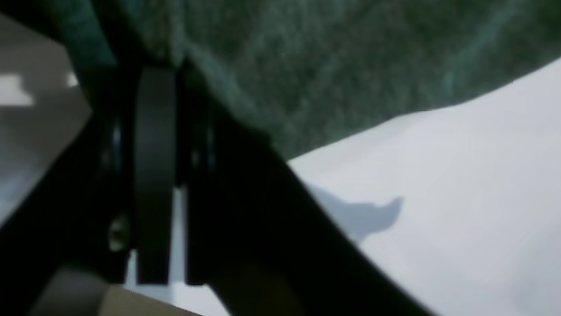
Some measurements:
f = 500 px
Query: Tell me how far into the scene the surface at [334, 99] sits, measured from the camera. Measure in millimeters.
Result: Looks like 131 mm.
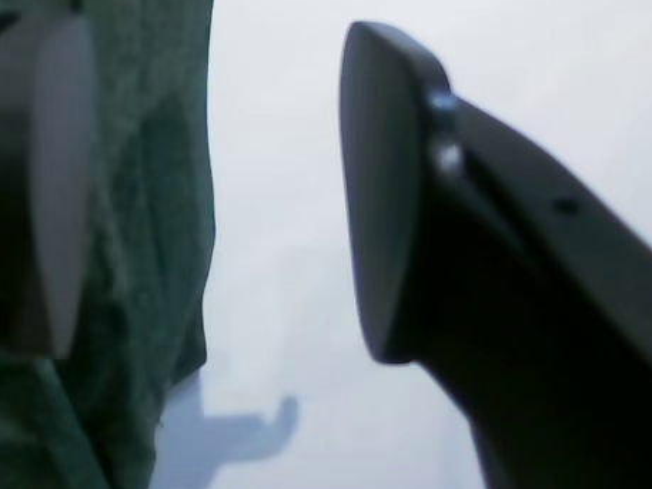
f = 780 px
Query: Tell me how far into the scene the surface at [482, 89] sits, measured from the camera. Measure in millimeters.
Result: Looks like 218 mm.
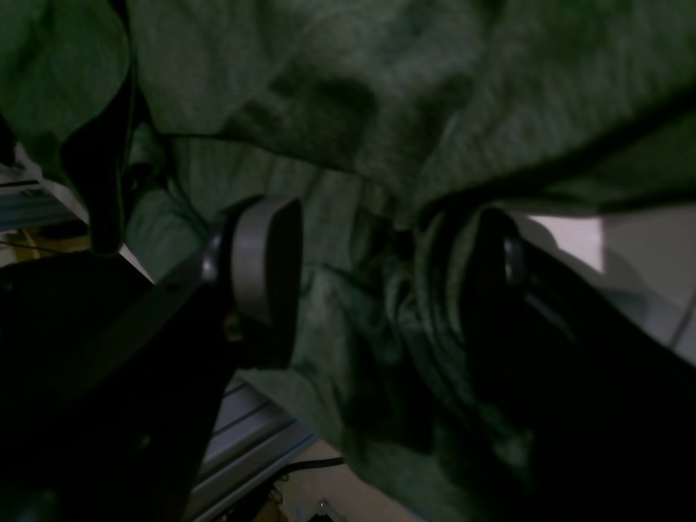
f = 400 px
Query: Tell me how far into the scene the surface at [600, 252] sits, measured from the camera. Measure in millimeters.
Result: Looks like 74 mm.
